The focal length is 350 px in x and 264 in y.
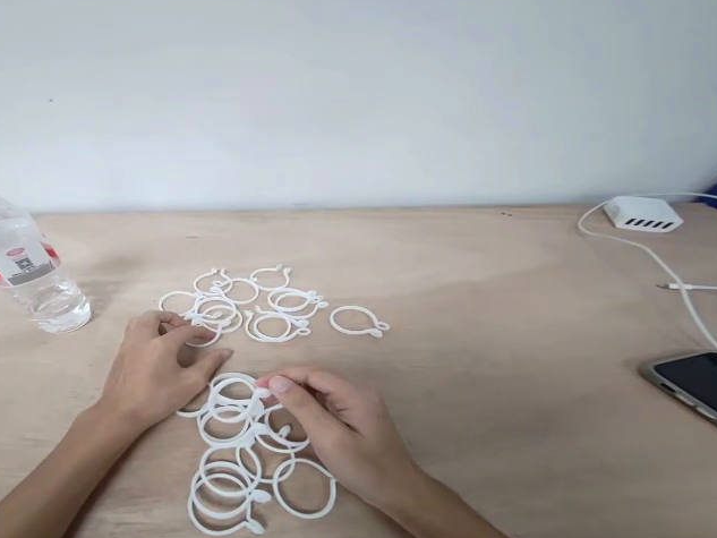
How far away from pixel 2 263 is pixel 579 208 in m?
0.79

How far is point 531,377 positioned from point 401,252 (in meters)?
0.21

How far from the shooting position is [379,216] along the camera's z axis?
0.59m

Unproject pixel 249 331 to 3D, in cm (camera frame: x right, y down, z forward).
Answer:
(-10.3, 8.4, 34.6)

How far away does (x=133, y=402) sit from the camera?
210 millimetres

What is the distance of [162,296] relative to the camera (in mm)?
355

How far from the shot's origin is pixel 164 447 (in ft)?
0.77

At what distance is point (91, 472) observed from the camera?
173mm

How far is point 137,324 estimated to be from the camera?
0.27m

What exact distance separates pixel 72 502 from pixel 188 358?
0.547 feet

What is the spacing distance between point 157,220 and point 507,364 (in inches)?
18.67

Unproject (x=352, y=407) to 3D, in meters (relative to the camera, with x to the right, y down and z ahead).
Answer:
(-0.003, 0.116, 0.236)

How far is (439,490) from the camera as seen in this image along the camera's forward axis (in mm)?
239

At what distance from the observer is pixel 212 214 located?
1.719 feet

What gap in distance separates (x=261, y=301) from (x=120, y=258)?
212 mm

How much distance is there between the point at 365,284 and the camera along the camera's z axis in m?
0.44

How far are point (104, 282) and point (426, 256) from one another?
1.324ft

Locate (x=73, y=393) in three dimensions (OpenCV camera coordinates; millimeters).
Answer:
(-237, 147, 236)

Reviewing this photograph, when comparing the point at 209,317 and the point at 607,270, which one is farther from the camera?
the point at 607,270
